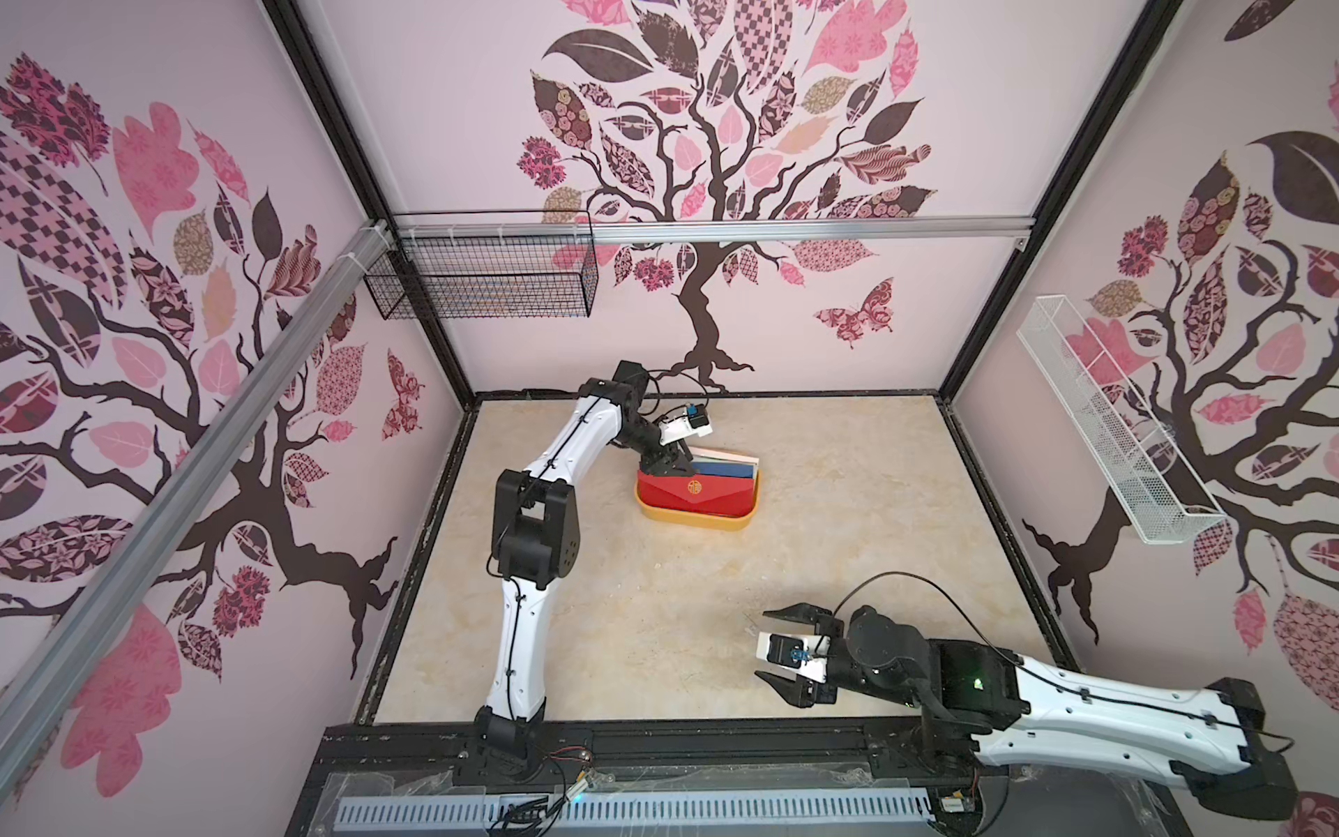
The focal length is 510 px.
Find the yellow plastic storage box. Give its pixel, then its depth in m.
(662, 514), 0.964 m
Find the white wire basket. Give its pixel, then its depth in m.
(1139, 469), 0.760 m
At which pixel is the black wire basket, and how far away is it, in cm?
(406, 282), 100.1 cm
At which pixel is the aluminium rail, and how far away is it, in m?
(137, 566), 0.486 m
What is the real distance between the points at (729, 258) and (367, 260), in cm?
64.9
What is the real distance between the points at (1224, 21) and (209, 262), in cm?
127.2
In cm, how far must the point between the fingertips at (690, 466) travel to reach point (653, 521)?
14.1
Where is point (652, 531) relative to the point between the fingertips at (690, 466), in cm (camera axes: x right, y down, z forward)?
-7.5, 13.1, 5.1
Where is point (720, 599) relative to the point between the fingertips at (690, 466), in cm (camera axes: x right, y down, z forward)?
5.4, 23.8, -3.5
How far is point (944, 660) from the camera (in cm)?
55.3
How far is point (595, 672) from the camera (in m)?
0.83
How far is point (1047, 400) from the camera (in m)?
0.87
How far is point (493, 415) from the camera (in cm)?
122.0
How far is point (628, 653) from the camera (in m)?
0.85
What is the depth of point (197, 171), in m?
0.58
